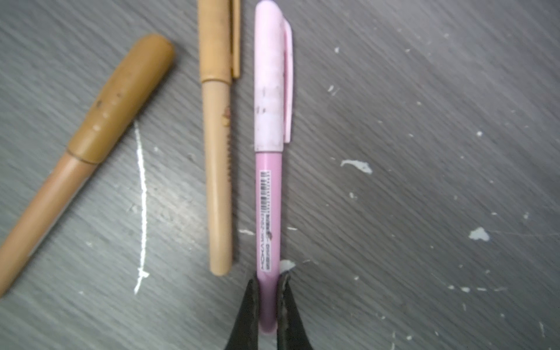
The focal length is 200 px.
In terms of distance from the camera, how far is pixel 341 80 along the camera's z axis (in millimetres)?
96

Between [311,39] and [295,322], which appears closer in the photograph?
[295,322]

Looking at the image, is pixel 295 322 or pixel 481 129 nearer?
pixel 295 322

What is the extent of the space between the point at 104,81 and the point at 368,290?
162 millimetres

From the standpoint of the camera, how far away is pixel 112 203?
9.4cm

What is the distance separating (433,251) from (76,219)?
180 millimetres

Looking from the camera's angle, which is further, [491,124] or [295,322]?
[491,124]

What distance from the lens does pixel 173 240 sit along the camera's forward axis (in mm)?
96

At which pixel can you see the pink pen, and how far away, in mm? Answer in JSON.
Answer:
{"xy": [268, 197], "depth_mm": 86}

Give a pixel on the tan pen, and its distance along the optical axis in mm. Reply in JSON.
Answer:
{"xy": [216, 181], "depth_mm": 86}

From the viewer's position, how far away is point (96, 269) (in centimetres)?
9.5

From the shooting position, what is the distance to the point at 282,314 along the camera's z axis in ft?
0.232

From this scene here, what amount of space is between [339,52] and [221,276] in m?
0.118

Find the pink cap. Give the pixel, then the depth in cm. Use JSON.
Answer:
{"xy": [270, 85], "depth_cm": 8.2}

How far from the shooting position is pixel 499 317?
10.7cm

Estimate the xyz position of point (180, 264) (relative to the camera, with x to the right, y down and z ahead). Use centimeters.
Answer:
(-4.3, 4.0, 9.7)

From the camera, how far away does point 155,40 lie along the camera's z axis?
81 mm

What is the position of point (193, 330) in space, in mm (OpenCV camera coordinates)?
(-38, 72, 99)

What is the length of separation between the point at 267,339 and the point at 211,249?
55 mm

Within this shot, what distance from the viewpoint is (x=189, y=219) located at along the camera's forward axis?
96 mm
